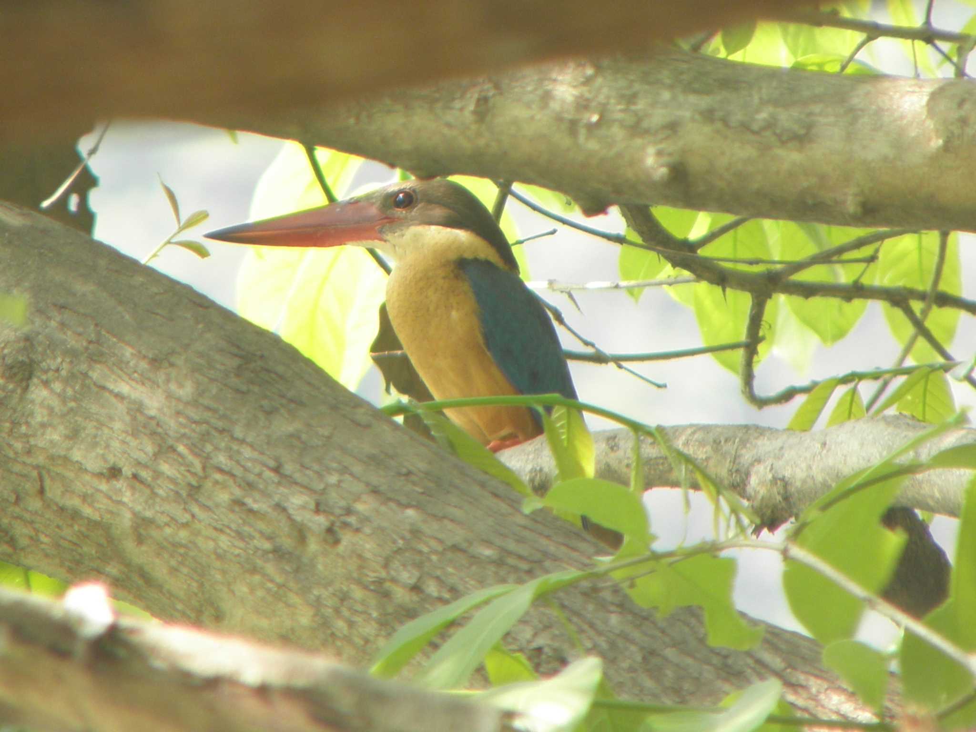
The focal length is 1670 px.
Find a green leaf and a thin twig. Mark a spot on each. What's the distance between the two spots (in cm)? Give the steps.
Green leaf: at (311, 277), depth ≈ 81.3 cm
Thin twig: at (650, 356), depth ≈ 79.0 cm
Gap in the image plane ≈ 16.7 cm
Depth gap = 81.3 − 79.0 = 2.3 cm
Straight-line distance = √(gap in the image plane² + depth gap²) = √(16.7² + 2.3²) = 16.9 cm
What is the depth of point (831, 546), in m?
0.480
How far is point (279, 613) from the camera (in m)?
0.572
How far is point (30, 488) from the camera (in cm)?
59.4
